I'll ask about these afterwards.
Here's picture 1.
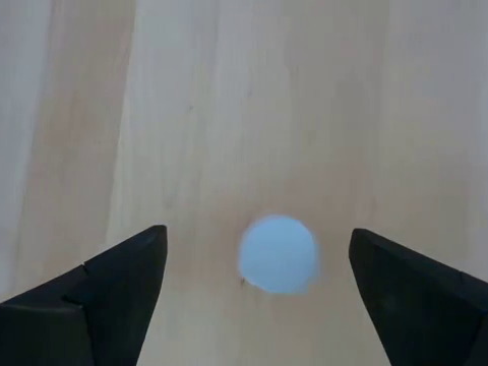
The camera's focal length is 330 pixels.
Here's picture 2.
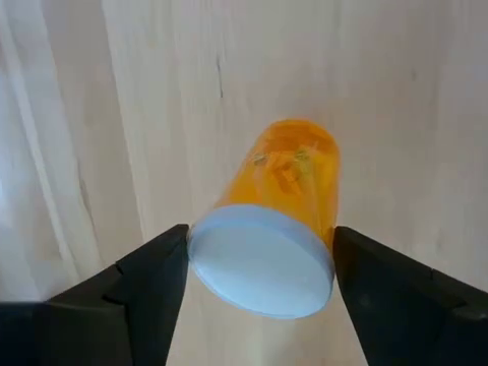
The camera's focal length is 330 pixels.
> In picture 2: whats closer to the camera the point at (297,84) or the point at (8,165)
The point at (297,84).
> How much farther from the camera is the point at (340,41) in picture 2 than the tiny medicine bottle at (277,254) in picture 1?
5.8 cm.
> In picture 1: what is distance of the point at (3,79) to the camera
17.7 cm.
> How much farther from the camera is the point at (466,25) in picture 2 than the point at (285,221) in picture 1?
4.0 cm.
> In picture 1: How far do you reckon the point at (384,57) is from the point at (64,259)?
20.4 cm.
